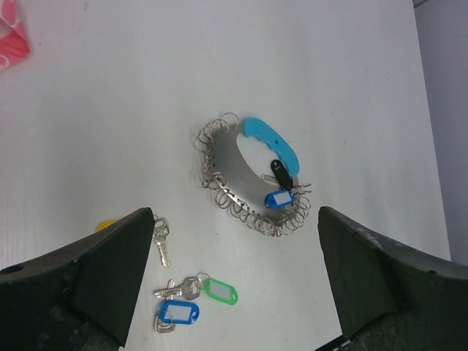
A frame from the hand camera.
Carrying the blue-tagged key at x=178, y=312 to the light-blue curved grip at x=254, y=127 means a horizontal move to the right in the frame.
For the light-blue curved grip at x=254, y=127 versus the blue-tagged key at x=178, y=312 in the camera frame, the vertical direction is up.
